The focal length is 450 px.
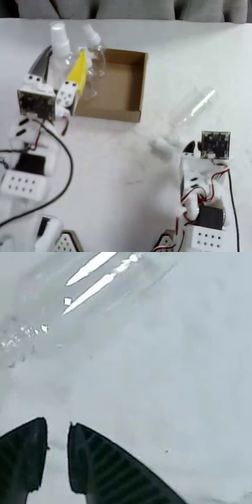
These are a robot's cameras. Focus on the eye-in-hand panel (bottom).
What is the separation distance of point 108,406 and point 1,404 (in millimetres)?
48

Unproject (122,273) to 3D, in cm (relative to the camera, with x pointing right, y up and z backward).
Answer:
(-0.2, 5.7, -24.4)

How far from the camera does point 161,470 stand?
192 mm

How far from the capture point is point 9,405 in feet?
0.64

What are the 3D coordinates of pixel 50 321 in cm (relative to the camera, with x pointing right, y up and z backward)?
(-3.8, 2.9, -22.2)

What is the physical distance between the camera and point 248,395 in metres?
0.22

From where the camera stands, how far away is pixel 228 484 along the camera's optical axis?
0.20 meters

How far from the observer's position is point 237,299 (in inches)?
9.78

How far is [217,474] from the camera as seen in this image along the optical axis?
0.642ft

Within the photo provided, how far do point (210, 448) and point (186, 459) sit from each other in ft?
0.04

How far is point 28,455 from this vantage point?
4.75 inches

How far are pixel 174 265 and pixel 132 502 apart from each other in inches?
6.96

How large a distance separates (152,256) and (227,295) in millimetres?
46

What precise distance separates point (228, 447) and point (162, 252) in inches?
4.59

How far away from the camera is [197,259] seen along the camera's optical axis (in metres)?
0.26

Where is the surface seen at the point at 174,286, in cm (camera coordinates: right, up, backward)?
(2.6, 4.9, -24.5)

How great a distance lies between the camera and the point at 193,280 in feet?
0.82

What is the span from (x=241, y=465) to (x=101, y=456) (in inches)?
3.85
